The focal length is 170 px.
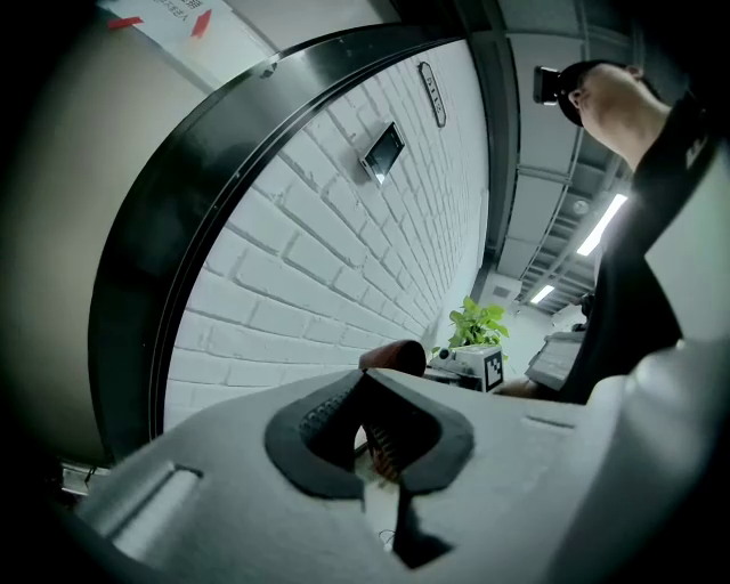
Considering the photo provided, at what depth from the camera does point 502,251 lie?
2.64 m

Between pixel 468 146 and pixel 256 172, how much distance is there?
4.213 ft

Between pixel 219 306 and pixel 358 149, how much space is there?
37.7cm

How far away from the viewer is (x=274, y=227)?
236 millimetres

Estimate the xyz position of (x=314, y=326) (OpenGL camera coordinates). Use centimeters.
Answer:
(-11.3, -8.2, -36.3)

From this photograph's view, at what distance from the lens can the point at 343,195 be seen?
310 millimetres

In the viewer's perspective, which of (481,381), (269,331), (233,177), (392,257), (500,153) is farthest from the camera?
(500,153)

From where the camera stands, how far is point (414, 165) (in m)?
0.45

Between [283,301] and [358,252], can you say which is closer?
[283,301]

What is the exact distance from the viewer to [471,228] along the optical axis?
1448 mm

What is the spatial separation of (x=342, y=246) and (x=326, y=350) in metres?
0.26

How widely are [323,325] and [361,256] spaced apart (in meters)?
0.19

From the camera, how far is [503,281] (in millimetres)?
3025

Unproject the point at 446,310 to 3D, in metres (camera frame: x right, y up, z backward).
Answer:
(0.743, -0.196, -1.494)

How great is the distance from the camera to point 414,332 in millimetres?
946

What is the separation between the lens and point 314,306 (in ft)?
1.13

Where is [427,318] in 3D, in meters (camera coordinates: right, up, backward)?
(0.395, -0.189, -1.065)

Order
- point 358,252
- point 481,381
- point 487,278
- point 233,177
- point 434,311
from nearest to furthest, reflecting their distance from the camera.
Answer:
point 233,177 < point 481,381 < point 358,252 < point 434,311 < point 487,278

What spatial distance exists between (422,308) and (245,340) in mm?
835

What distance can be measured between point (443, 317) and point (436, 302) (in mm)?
435

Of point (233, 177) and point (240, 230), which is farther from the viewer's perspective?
point (240, 230)

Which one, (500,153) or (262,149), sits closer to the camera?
(262,149)

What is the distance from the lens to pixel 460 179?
822 mm
